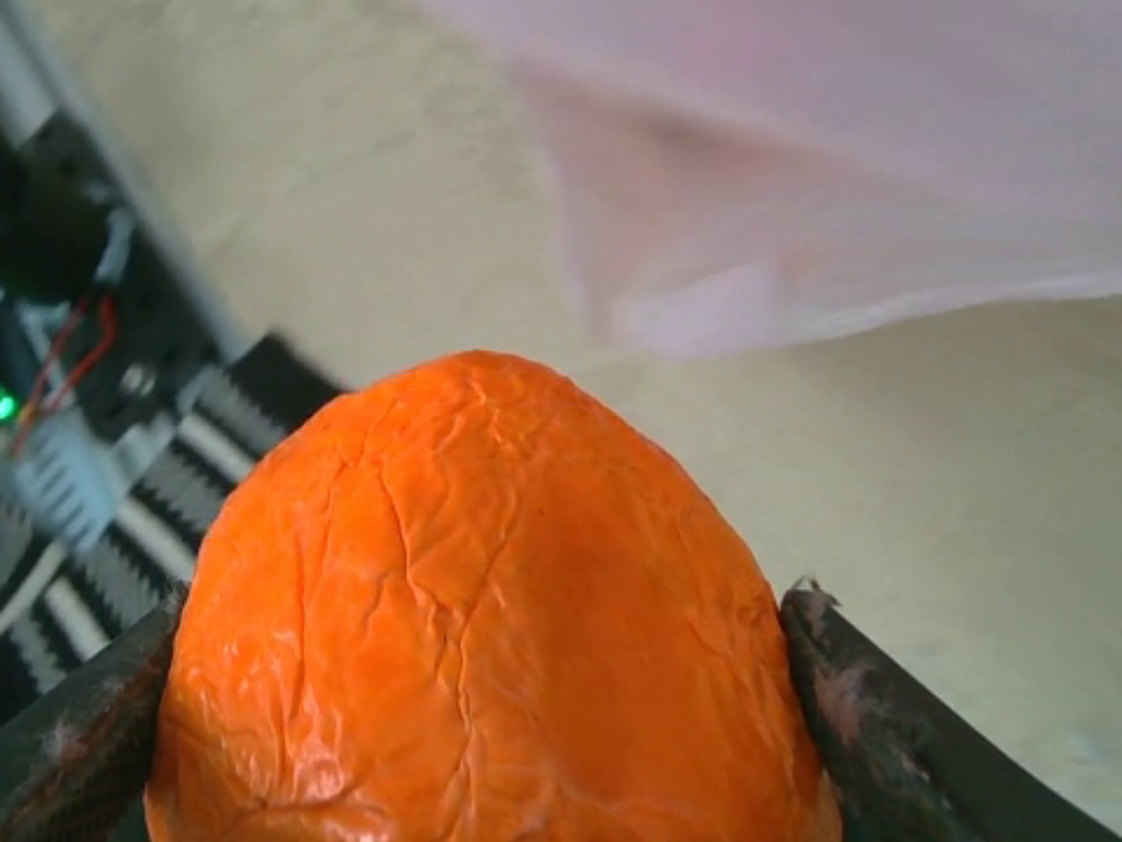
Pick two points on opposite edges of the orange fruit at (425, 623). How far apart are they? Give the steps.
Actual span ≈ 5.4 cm
Endpoints: (181, 623), (777, 623)
Span in pixels = 777 - 181 = 596 px
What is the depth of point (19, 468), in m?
0.43
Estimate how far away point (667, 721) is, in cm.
6.9
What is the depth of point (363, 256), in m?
0.39
